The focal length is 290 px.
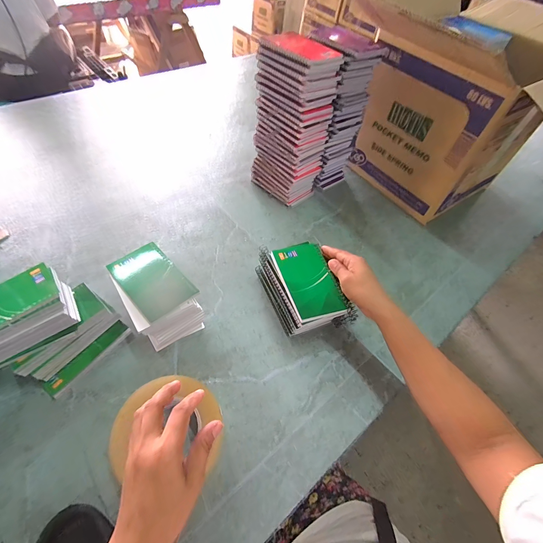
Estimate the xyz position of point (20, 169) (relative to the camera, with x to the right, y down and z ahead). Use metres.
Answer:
(-0.636, -0.258, 0.723)

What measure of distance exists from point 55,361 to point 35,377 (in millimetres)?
29

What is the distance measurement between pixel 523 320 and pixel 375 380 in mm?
1758

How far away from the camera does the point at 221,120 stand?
3.057ft

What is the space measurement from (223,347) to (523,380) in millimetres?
1809

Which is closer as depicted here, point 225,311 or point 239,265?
point 225,311

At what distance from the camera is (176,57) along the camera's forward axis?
233.2cm

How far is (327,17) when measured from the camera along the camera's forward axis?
7.250 ft

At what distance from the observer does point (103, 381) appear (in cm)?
43.1

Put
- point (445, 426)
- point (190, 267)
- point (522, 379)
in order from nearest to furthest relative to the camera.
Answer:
point (445, 426), point (190, 267), point (522, 379)

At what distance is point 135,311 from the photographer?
40.8cm

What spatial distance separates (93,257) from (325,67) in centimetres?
55.3

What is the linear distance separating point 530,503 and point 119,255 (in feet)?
2.135

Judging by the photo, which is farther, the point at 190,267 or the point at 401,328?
the point at 190,267

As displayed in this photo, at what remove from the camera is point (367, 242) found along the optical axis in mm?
636

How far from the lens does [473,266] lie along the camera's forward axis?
0.612 m

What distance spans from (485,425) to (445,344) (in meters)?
1.483

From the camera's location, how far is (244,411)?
0.418 meters

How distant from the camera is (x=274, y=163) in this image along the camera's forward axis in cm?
64.4

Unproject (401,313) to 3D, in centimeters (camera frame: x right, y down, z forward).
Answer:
(17.2, 5.6, 38.2)

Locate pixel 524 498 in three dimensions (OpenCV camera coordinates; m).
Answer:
(0.209, 0.188, 0.237)

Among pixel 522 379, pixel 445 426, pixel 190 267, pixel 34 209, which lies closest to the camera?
pixel 445 426

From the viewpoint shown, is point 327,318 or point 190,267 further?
point 190,267
